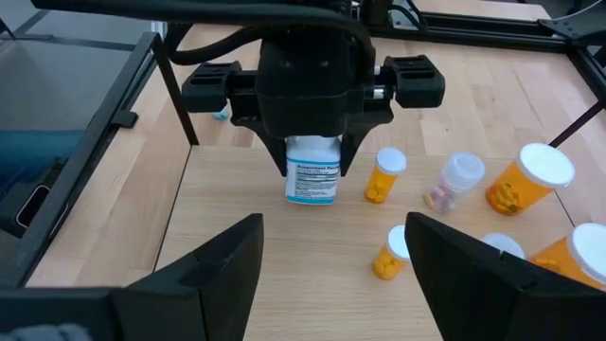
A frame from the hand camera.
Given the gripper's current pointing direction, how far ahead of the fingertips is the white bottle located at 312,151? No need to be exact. The white bottle located at 312,151 is 15 cm ahead.
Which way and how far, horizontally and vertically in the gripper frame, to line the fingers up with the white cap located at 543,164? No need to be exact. Go 20 cm to the right and 3 cm down.
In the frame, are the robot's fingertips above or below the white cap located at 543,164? The robot's fingertips appear below the white cap located at 543,164 in the frame.
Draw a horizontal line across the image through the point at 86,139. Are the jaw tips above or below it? In the image, the jaw tips are below the point at 86,139.
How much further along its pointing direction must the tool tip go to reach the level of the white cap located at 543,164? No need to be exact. 16 cm along the approach axis.
